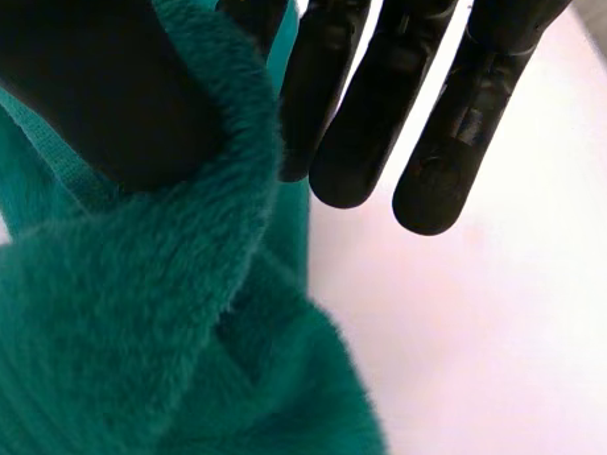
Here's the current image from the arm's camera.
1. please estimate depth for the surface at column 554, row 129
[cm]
about 43.0 centimetres
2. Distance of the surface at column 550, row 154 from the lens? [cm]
about 40.8 centimetres
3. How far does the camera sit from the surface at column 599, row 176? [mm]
about 440 millimetres
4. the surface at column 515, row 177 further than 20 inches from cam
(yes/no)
no
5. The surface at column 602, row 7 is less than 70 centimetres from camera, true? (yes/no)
yes
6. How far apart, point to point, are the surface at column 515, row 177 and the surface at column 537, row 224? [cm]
about 3.6 centimetres
